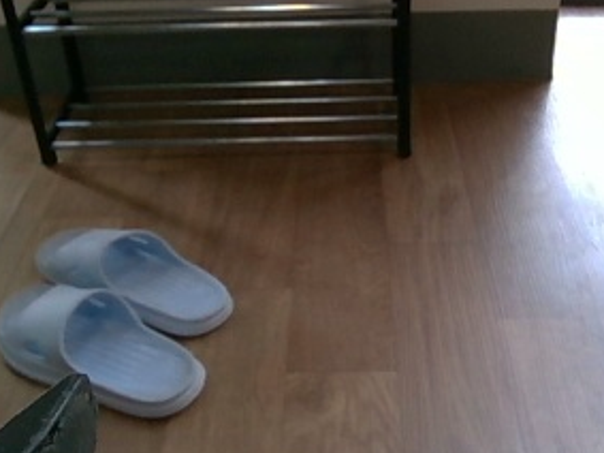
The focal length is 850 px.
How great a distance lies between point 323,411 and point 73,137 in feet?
2.01

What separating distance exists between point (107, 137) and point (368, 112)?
0.37m

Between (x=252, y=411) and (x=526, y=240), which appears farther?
(x=526, y=240)

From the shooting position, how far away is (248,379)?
81.7cm

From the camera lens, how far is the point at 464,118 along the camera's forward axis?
4.054 feet

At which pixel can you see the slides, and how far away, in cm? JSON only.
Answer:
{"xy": [101, 345], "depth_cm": 81.1}

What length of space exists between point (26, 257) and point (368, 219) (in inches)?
15.45

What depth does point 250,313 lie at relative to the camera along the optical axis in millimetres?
893

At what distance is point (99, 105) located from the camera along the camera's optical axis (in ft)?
4.14

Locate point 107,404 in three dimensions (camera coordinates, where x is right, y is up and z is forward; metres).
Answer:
(-0.171, -0.159, 0.777)

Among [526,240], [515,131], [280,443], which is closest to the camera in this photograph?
[280,443]

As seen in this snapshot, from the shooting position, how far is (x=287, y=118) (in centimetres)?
120.4

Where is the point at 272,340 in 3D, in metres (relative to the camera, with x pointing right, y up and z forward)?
(-0.028, -0.114, 0.858)

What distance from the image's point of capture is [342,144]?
1.19 meters

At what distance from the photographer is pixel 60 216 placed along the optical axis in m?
1.05

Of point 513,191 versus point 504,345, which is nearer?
point 504,345

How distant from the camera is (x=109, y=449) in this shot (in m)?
0.76

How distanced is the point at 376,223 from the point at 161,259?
0.861ft
